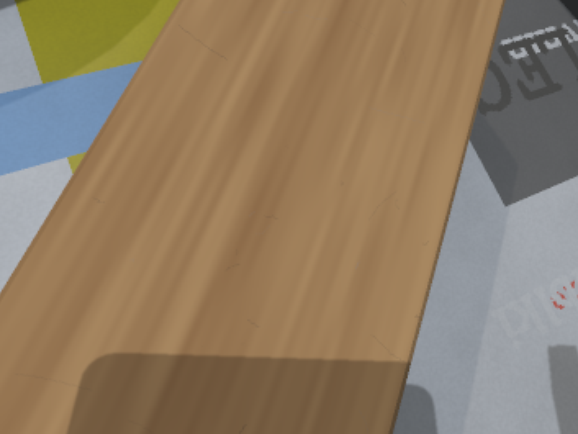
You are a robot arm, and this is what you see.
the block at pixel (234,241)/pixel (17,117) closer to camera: The block at pixel (234,241)
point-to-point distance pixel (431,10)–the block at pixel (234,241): 6.0 cm
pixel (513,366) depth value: 10.8 cm
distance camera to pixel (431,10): 9.0 cm
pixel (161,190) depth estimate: 7.1 cm
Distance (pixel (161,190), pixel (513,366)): 8.8 cm
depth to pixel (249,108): 7.7 cm
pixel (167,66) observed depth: 7.7 cm
